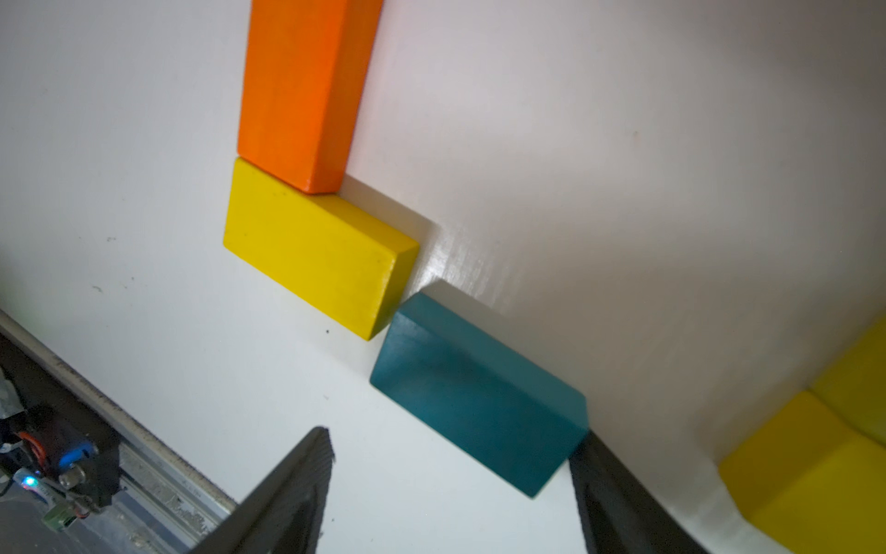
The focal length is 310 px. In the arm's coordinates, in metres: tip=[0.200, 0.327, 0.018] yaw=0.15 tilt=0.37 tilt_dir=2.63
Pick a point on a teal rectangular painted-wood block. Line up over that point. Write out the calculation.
Teal rectangular painted-wood block: pixel (484, 397)
Going straight down, the gripper lands at: (455, 426)
Error right in the image ≈ 0.013 m
Error up in the image ≈ 0.023 m
Image right, in the arm's axes = (cos(yaw), sin(yaw)) = (cos(0.15), sin(0.15)) = (0.989, 0.149)
Image up, in the arm's axes = (-sin(yaw), cos(yaw)) = (-0.149, 0.989)
Move = error right · image right + error up · image up = 0.013 · (0.989, 0.149) + 0.023 · (-0.149, 0.989) = (0.009, 0.025) m
Target = tip + move = (0.200, 0.327) + (0.009, 0.025) = (0.209, 0.352) m
Length of the move = √(0.009² + 0.025²) = 0.027 m
Lined up before moving (within 0.02 m)? 0.027 ≥ 0.02, so no
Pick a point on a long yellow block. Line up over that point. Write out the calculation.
Long yellow block: pixel (312, 241)
Going straight down, the gripper lands at: (455, 426)
Error right in the image ≈ -0.041 m
Error up in the image ≈ 0.059 m
Image right, in the arm's axes = (cos(yaw), sin(yaw)) = (cos(0.15), sin(0.15)) = (0.989, 0.149)
Image up, in the arm's axes = (-sin(yaw), cos(yaw)) = (-0.149, 0.989)
Move = error right · image right + error up · image up = -0.041 · (0.989, 0.149) + 0.059 · (-0.149, 0.989) = (-0.049, 0.052) m
Target = tip + move = (0.200, 0.327) + (-0.049, 0.052) = (0.151, 0.379) m
Length of the move = √((-0.049)² + 0.052²) = 0.071 m
Lined up before moving (within 0.02 m)? 0.071 ≥ 0.02, so no
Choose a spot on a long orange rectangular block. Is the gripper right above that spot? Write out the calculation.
Long orange rectangular block: pixel (309, 51)
Going straight down, the gripper lands at: (455, 426)
Error right in the image ≈ -0.036 m
Error up in the image ≈ 0.105 m
Image right, in the arm's axes = (cos(yaw), sin(yaw)) = (cos(0.15), sin(0.15)) = (0.989, 0.149)
Image up, in the arm's axes = (-sin(yaw), cos(yaw)) = (-0.149, 0.989)
Move = error right · image right + error up · image up = -0.036 · (0.989, 0.149) + 0.105 · (-0.149, 0.989) = (-0.051, 0.098) m
Target = tip + move = (0.200, 0.327) + (-0.051, 0.098) = (0.149, 0.425) m
Length of the move = √((-0.051)² + 0.098²) = 0.110 m
Lined up (within 0.02 m)? 0.110 ≥ 0.02, so no
